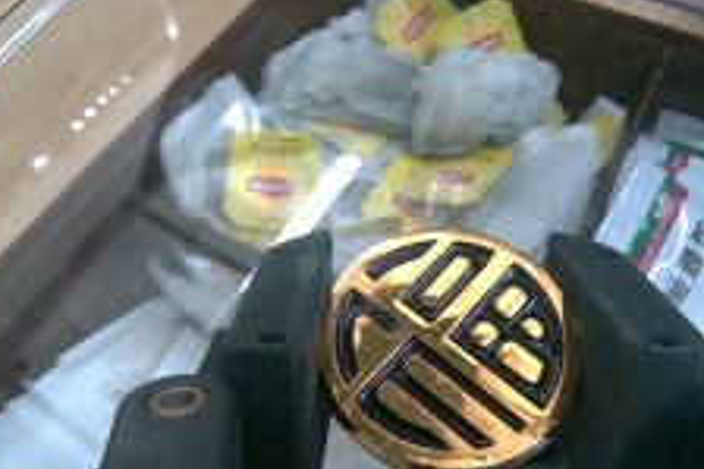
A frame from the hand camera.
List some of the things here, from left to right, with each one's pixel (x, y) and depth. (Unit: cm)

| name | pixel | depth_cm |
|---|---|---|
| yellow tea bag | [259, 240] | 20.8 |
| yellow tea bag | [268, 174] | 21.2 |
| yellow tea bag | [359, 143] | 22.2 |
| yellow tea bag | [410, 184] | 21.6 |
| yellow tea bag | [608, 118] | 22.1 |

